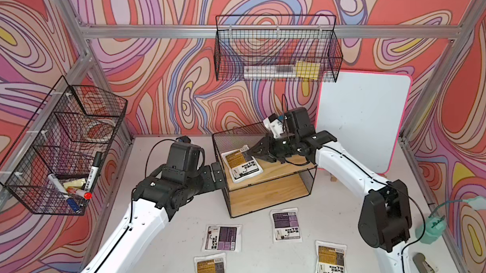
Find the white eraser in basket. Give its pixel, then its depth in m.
(272, 70), 0.829 m
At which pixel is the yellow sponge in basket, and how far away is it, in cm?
(314, 69), 92.6 cm
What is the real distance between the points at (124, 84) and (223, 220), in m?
0.618
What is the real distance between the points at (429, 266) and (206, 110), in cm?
93.7
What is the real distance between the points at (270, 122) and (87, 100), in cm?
62.1
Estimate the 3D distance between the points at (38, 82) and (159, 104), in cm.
43.5
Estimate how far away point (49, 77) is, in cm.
79.4
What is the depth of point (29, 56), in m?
0.726
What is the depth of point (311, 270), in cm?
86.9
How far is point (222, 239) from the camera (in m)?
0.922
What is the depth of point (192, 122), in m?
1.219
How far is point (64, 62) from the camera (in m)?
0.862
